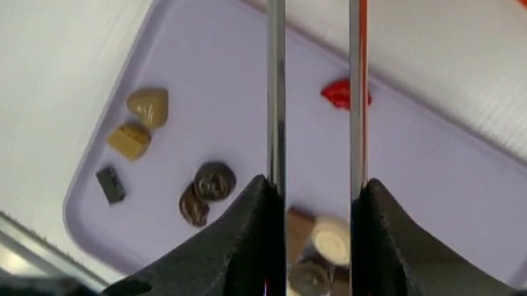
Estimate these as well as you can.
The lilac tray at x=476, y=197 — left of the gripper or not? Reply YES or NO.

NO

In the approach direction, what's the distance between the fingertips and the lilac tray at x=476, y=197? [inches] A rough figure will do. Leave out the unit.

4

